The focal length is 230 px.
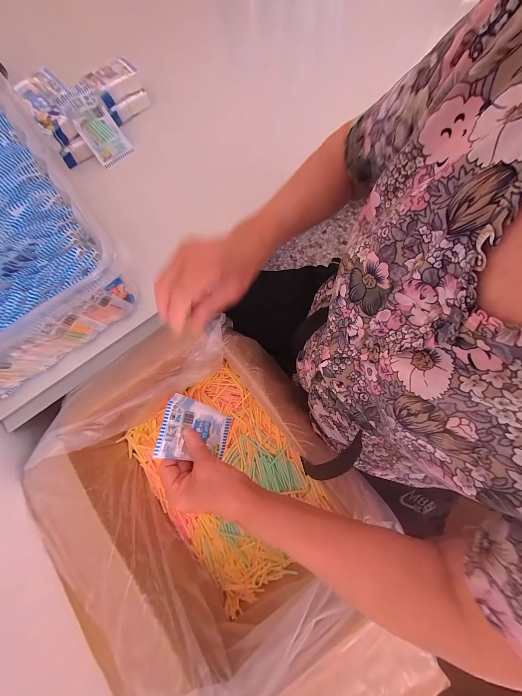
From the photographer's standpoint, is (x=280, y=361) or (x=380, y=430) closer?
(x=380, y=430)

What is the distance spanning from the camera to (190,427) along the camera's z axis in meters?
0.317

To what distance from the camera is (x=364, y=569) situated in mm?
206

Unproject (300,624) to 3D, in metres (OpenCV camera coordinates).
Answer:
(0.046, 0.320, 0.272)

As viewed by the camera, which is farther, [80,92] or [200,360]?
[80,92]

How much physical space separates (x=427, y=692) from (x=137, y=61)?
4.243 feet

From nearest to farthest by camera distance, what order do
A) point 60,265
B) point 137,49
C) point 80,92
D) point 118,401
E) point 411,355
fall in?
point 411,355 < point 60,265 < point 118,401 < point 80,92 < point 137,49

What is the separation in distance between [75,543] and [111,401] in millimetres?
181

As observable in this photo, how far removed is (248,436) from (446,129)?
0.460 m

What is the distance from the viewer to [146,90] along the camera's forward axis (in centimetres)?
45.6

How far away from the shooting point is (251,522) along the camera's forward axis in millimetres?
244

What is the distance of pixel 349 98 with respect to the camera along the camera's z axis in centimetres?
124.2

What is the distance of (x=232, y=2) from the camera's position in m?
0.551

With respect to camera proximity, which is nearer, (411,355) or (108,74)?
(411,355)

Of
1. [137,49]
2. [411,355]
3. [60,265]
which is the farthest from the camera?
[137,49]

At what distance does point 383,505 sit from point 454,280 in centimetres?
32.4

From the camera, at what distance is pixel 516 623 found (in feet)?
0.495

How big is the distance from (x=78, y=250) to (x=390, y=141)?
1.189 feet

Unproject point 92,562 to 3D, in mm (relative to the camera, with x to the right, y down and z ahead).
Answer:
(-211, 268, 294)

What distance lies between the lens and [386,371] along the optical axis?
217 mm

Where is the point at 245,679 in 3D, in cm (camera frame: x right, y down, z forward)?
(-1.7, 36.3, 25.8)

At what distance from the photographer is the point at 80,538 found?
0.301 m

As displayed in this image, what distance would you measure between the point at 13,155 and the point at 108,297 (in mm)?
247
